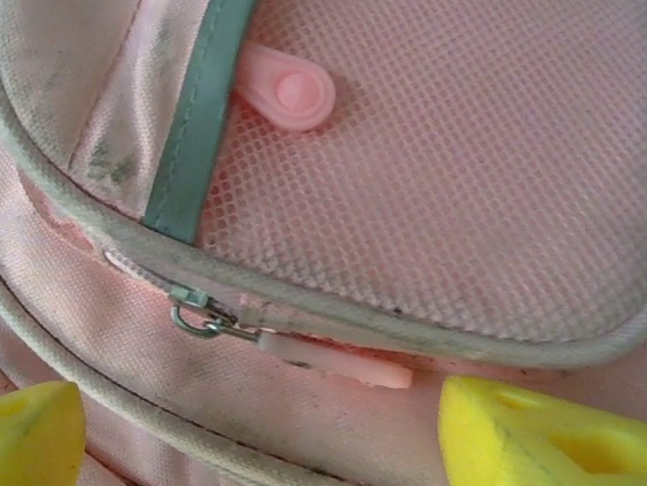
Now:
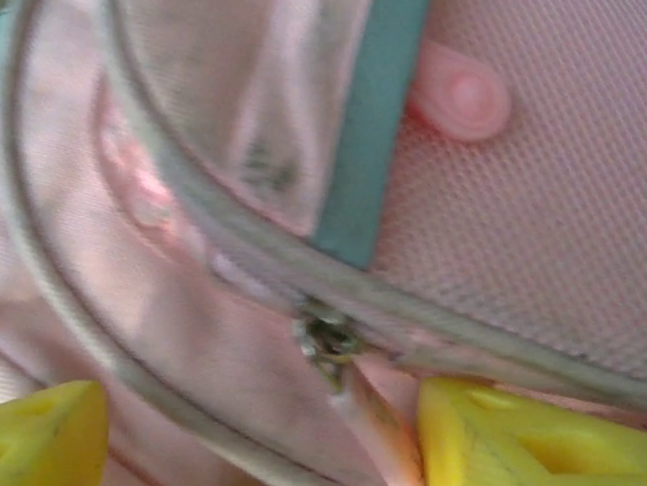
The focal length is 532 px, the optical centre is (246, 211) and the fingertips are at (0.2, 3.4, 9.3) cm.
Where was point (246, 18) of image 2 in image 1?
[102, 47]
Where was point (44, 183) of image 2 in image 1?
out of view
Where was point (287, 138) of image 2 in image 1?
[130, 140]
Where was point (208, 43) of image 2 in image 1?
[66, 70]
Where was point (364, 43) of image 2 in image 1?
[195, 56]
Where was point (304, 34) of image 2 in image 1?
[148, 54]
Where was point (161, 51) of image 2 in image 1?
[25, 81]
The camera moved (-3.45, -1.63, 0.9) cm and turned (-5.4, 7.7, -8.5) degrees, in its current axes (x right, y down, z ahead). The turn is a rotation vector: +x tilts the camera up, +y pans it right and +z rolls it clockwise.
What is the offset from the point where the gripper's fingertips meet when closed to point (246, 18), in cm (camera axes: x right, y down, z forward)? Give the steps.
Same point in image 1: (102, 47)
Lens distortion: small
Corrected for the turn = (102, 47) rotated by (5.4, -7.7, 8.5) degrees = (48, -46)
Parallax in x = 48 - 246 = -198 px
Pixels from centre = 48 - 246 = -198 px
Depth = (focal length * move right - pixels from centre * move ahead) / parallax = (532 * (-3.45) - (-198) * 0.9) / (-198) = (-1835.4 - (-178.2)) / (-198) = -1657.2 / (-198) = 8.4 cm
Right of the camera = (x - centre x) * depth / focal length = (246 - 246) * 8.4 / 532 = 0.0 cm
Down from the camera = (y - centre y) * depth / focal length = (18 - 211) * 8.4 / 532 = -3.0 cm
Offset = (right, down, depth) - fingertips = (0.0, -3.0, 8.4) - (0.2, 3.4, 9.3) = (-0.2, -6.4, -0.9) cm
If I closed now, would that point be between the fingertips? no
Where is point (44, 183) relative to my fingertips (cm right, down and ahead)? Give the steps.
Same point in image 1: out of view, so can't triangulate
Depth: about 10.5 cm
Right of the camera = (x - centre x) * depth / focal length = (44 - 246) * 10.5 / 532 = -4.0 cm
Down from the camera = (y - centre y) * depth / focal length = (183 - 211) * 10.5 / 532 = -0.6 cm
Offset = (right, down, depth) - fingertips = (-4.0, -0.6, 10.5) - (0.2, 3.4, 9.3) = (-4.2, -4.0, 1.2) cm
If I closed now, would that point be between the fingertips? no
